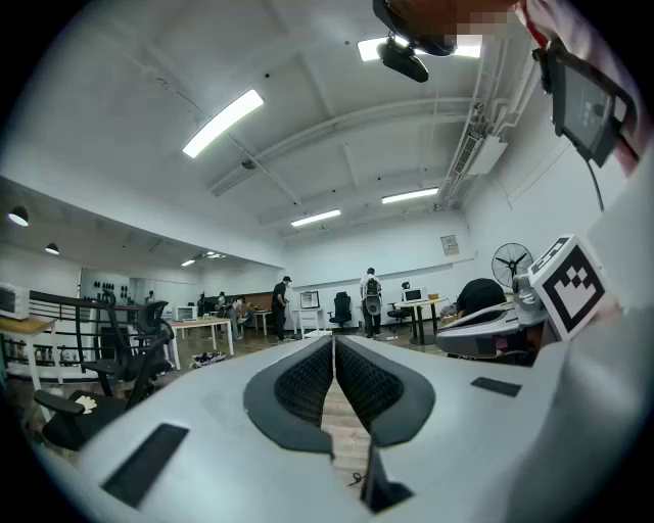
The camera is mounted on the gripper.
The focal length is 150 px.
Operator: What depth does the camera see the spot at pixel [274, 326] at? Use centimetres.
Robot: 364.5 centimetres
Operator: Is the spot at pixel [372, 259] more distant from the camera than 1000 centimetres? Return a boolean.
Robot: False
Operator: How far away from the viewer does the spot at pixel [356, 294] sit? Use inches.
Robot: 172.2 inches
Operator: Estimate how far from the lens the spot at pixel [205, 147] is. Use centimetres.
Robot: 177.2 centimetres
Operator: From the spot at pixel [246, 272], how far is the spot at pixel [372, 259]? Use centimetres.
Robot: 474.6 centimetres
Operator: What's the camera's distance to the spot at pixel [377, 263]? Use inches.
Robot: 166.0 inches
